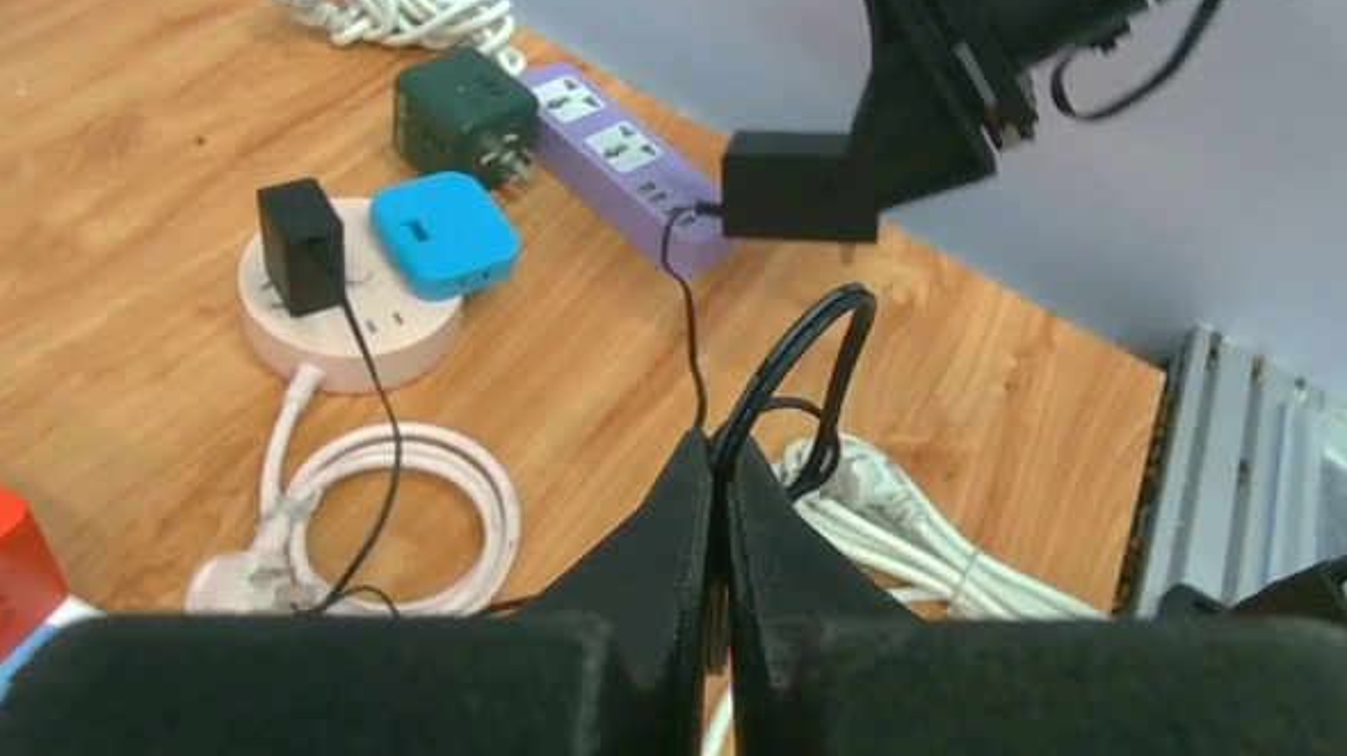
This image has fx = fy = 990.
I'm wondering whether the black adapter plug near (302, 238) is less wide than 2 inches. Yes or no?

yes

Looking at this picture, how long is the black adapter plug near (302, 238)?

2.3 inches

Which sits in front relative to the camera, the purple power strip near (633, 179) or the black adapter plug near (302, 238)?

the black adapter plug

